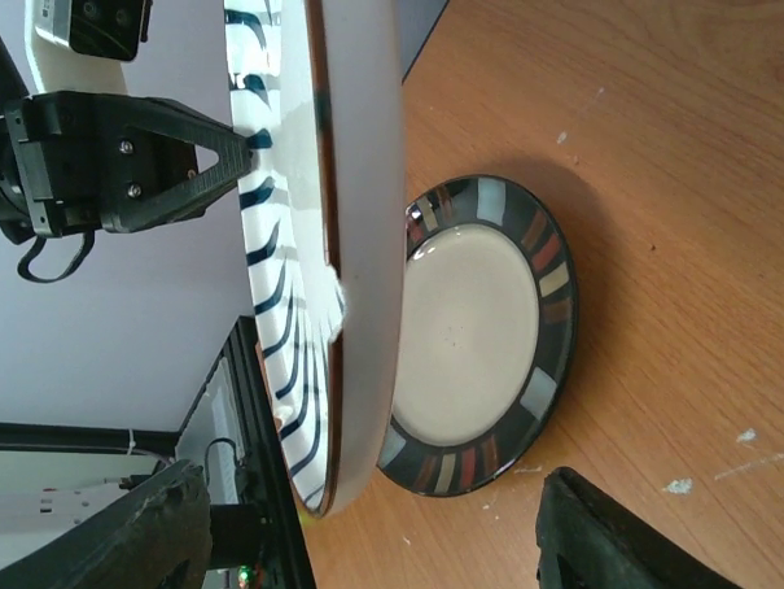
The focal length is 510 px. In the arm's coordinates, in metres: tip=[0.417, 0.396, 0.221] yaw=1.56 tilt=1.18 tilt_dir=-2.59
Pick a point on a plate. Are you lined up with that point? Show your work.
Plate: pixel (489, 323)
Where the gripper would land if it went straight down: (770, 506)
Gap right in the image ≈ -0.124 m
Gap up in the image ≈ 0.119 m
Image right, in the arm's axes = (cos(yaw), sin(yaw)) = (cos(1.56), sin(1.56)) = (0.011, 1.000)
Image up, in the arm's axes = (-sin(yaw), cos(yaw)) = (-1.000, 0.011)
Move = gap right * image right + gap up * image up = -0.124 * (0.011, 1.000) + 0.119 * (-1.000, 0.011) = (-0.120, -0.123) m
Goal = tip + move = (0.417, 0.396) + (-0.120, -0.123) = (0.297, 0.273) m
Distance to move = sqrt((-0.120)^2 + (-0.123)^2) = 0.172 m
Lined up (within 0.02 m)? 0.172 >= 0.02, so no
